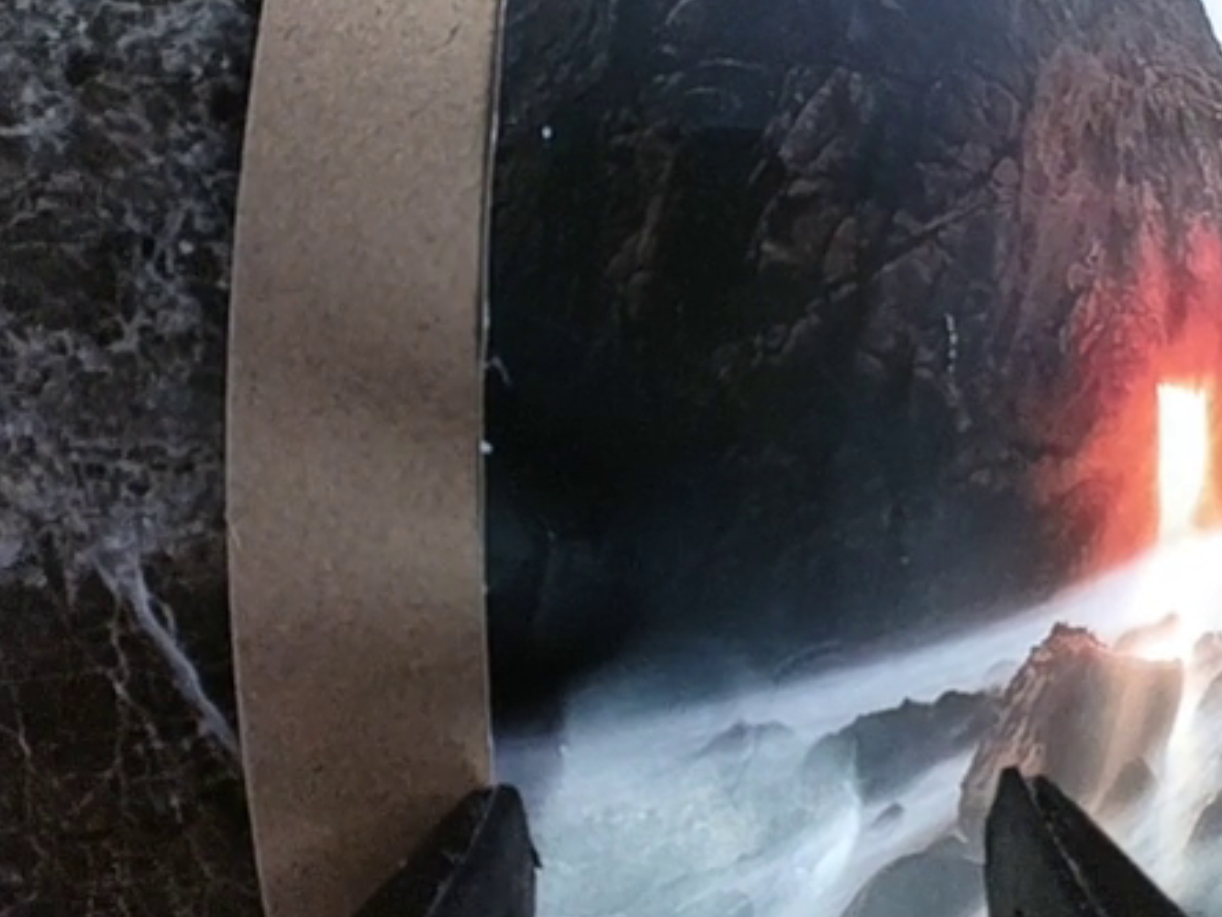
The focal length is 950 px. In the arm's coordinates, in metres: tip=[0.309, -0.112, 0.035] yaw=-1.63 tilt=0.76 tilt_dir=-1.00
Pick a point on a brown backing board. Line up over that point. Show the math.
Brown backing board: pixel (356, 315)
Where the gripper would land: (660, 769)
Gap right in the picture ≈ -0.033 m
Gap up in the picture ≈ 0.056 m
Picture right, in the arm's axes = (cos(yaw), sin(yaw)) = (cos(-1.63), sin(-1.63)) = (-0.059, -0.998)
Picture up, in the arm's axes = (-sin(yaw), cos(yaw)) = (0.998, -0.059)
Move = gap right × picture right + gap up × picture up = -0.033 × (-0.059, -0.998) + 0.056 × (0.998, -0.059) = (0.058, 0.030) m
New position = tip + move = (0.309, -0.112) + (0.058, 0.030) = (0.367, -0.082) m
Length of the move = √(0.058² + 0.030²) = 0.065 m
Lined up already (within 0.02 m)? 0.065 ≥ 0.02, so no
